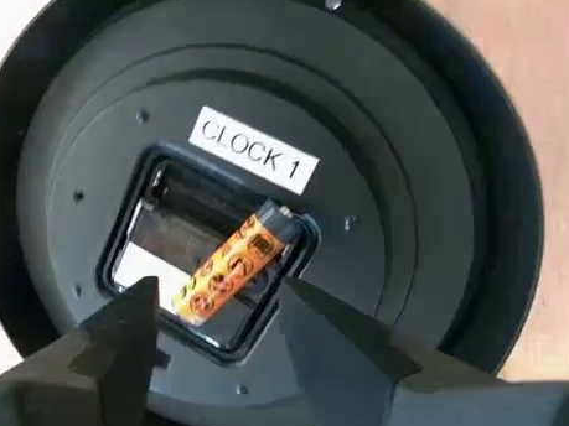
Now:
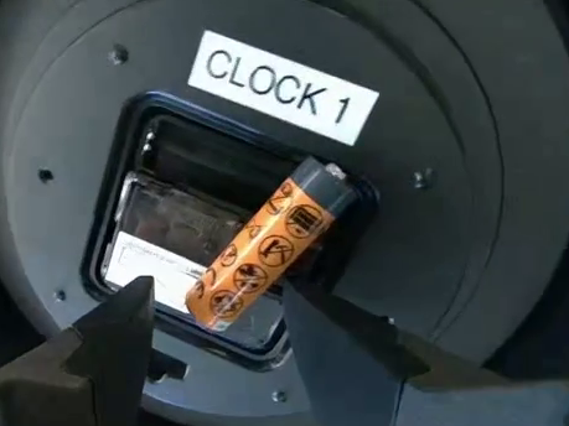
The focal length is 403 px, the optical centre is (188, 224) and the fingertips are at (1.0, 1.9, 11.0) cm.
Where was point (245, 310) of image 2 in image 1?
[215, 310]
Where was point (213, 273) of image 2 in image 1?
[194, 280]
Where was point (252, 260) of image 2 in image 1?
[223, 272]
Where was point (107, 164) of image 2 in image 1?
[125, 191]
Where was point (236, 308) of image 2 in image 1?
[209, 308]
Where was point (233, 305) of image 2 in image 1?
[207, 305]
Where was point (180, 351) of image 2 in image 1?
[166, 344]
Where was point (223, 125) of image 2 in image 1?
[210, 172]
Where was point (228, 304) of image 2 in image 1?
[203, 303]
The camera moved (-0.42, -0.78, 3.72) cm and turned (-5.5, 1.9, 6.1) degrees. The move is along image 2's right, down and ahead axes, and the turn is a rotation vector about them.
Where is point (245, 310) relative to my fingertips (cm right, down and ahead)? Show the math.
In image 1: (215, 310)
Lens distortion: small
Corrected for the turn = (215, 310) rotated by (5.5, -1.9, -6.1) degrees = (208, 268)
Shift in y = 268 - 310 = -42 px
Pixels from centre = 268 - 224 = 44 px
Depth = (focal length * move down - pixels from centre * move ahead) / shift = (403 * (-0.78) - 44 * 3.72) / (-42) = (-314.34 - 163.68) / (-42) = -478.02 / (-42) = 11.4 cm
Right of the camera = (x - centre x) * depth / focal length = (245 - 188) * 11.4 / 403 = 1.6 cm
Down from the camera = (y - centre y) * depth / focal length = (310 - 224) * 11.4 / 403 = 2.4 cm
Offset = (right, down, depth) - fingertips = (1.6, 2.4, 11.4) - (1.0, 1.9, 11.0) = (0.6, 0.5, 0.4) cm
Between the fingers? yes
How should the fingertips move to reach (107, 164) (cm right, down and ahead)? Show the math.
In image 1: (125, 191)
Lens distortion: small
Corrected for the turn = (125, 191) rotated by (5.5, -1.9, -6.1) degrees = (105, 159)
Shift in y = 159 - 164 = -5 px, too small to triangulate
Depth by eye ~ 10.5 cm
Right of the camera = (x - centre x) * depth / focal length = (107 - 188) * 10.5 / 403 = -2.1 cm
Down from the camera = (y - centre y) * depth / focal length = (164 - 224) * 10.5 / 403 = -1.6 cm
Offset = (right, down, depth) - fingertips = (-2.1, -1.6, 10.5) - (1.0, 1.9, 11.0) = (-3.1, -3.5, -0.5) cm
Between the fingers? no
